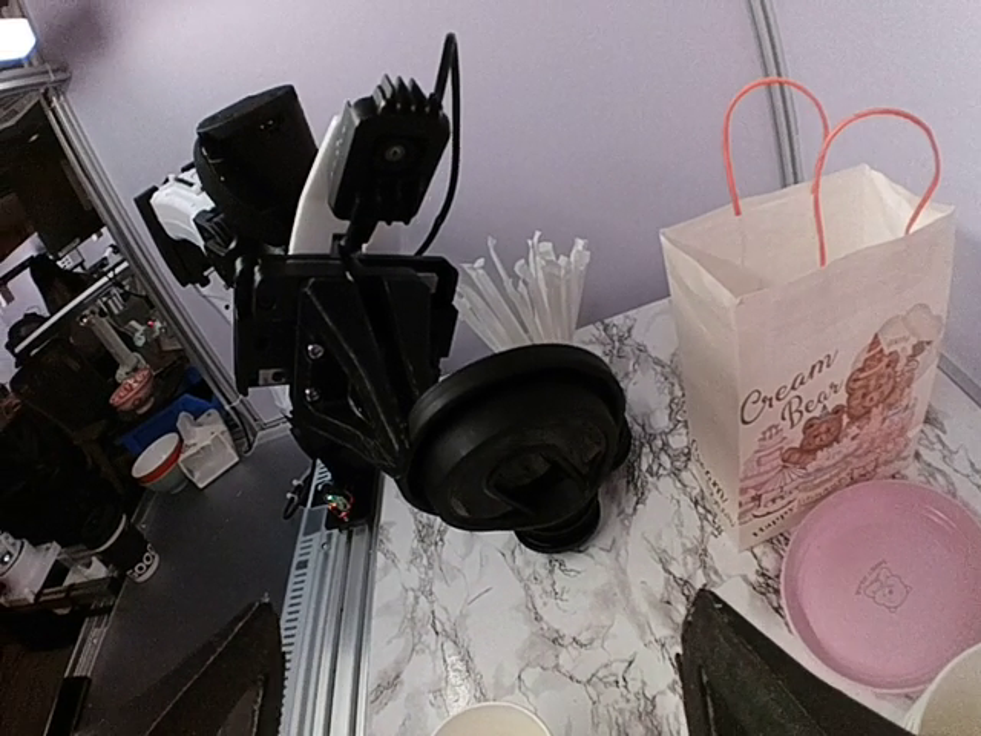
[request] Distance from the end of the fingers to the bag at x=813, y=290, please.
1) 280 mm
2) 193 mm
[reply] 1
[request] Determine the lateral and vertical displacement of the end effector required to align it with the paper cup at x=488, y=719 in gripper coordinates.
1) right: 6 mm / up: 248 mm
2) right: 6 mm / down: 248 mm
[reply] 2
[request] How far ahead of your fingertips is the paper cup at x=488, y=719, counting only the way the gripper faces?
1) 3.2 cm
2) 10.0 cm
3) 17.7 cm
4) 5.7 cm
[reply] 2
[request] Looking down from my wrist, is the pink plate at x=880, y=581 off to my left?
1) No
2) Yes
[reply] 1
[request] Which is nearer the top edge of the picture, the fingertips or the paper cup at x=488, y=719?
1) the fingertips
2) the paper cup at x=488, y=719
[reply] 1
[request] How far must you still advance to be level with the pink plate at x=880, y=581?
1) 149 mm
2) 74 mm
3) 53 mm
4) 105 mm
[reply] 1
